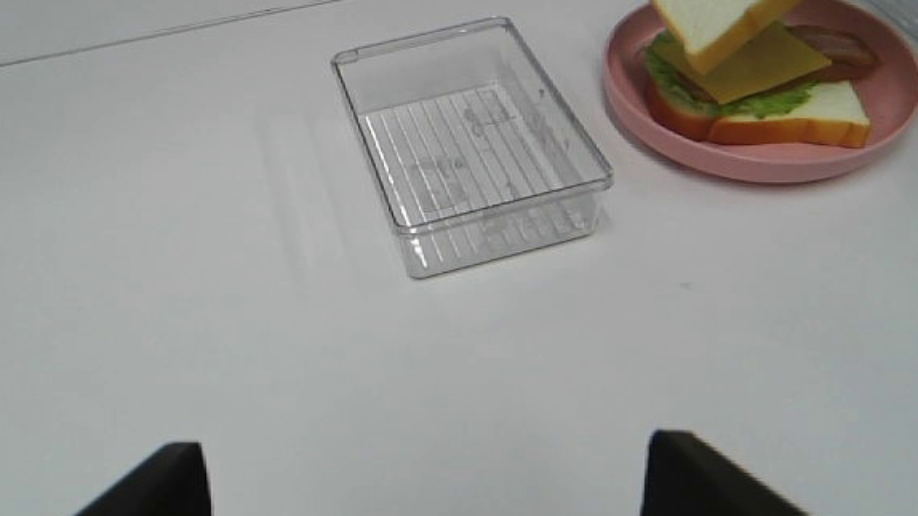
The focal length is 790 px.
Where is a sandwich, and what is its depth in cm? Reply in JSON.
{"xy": [738, 75], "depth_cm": 53.3}
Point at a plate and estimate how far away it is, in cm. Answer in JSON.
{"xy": [891, 91], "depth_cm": 54.2}
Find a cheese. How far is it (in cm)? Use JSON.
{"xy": [773, 56], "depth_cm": 54.0}
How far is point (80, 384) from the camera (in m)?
0.442
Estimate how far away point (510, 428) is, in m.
0.407
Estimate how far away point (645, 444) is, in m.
0.396
